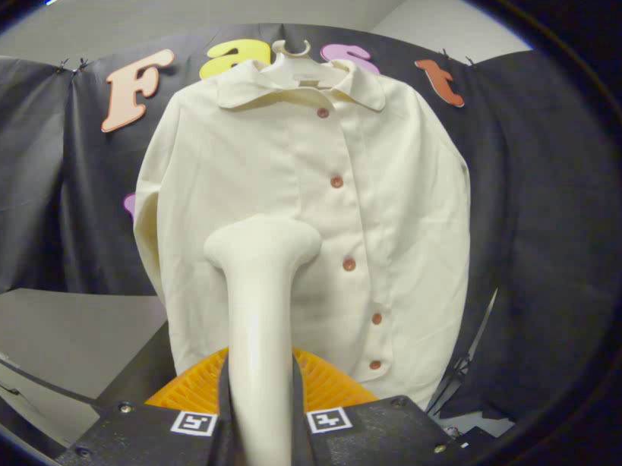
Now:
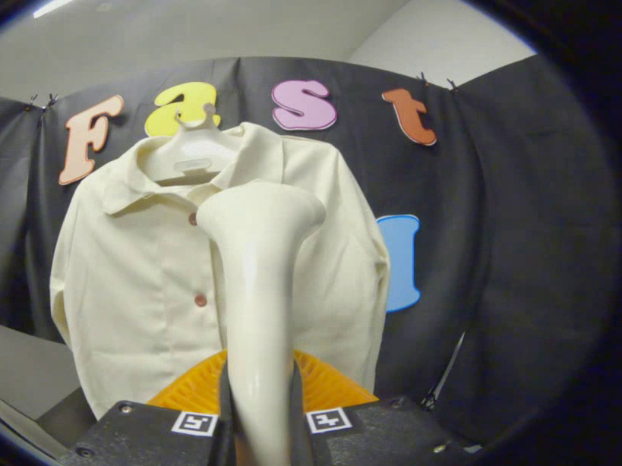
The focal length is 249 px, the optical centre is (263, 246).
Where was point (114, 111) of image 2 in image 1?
[164, 62]
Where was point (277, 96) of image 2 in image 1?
[326, 55]
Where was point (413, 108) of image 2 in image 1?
[442, 76]
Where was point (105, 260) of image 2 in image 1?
[227, 149]
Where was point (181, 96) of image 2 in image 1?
[234, 50]
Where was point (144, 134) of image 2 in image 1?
[199, 81]
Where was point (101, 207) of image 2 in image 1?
[217, 104]
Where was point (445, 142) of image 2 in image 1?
[471, 106]
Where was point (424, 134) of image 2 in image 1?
[454, 98]
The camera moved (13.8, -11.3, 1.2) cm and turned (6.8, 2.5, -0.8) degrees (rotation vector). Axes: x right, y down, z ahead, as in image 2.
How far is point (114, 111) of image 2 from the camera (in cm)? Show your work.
Same point in image 1: (164, 62)
Lens distortion: too large to triangulate
Depth ≈ 57.0 cm
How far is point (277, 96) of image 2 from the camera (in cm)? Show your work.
Same point in image 1: (326, 55)
Lens distortion: too large to triangulate
Depth ≈ 60.5 cm
